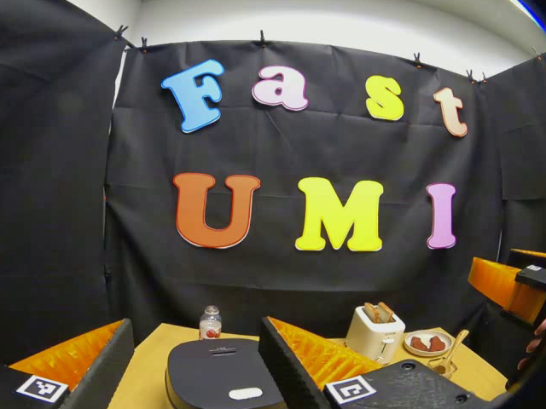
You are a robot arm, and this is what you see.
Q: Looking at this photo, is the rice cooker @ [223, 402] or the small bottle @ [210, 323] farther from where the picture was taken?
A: the small bottle
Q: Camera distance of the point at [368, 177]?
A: approx. 101.8 centimeters
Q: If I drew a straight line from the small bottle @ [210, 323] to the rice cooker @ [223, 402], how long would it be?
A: approx. 40.4 centimeters
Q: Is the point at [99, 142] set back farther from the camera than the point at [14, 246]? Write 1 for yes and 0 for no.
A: 1
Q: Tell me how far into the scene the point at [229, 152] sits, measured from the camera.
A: approx. 101.2 centimeters
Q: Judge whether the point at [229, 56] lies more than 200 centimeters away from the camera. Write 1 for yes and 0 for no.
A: 0
